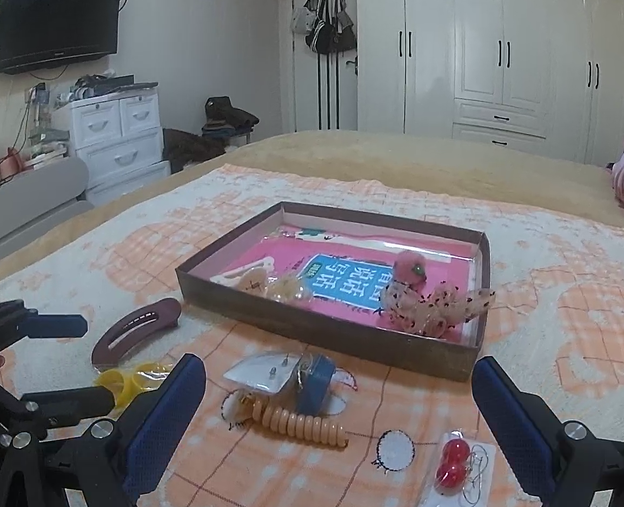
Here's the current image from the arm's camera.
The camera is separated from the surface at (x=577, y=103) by 179.8 centimeters.
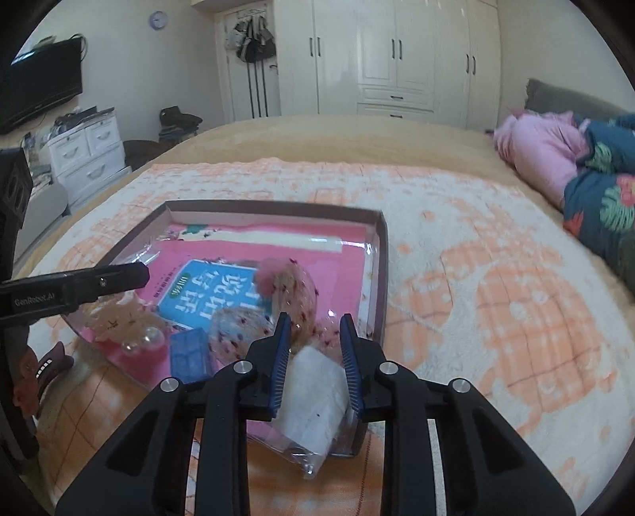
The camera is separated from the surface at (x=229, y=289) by 21.4 centimeters.
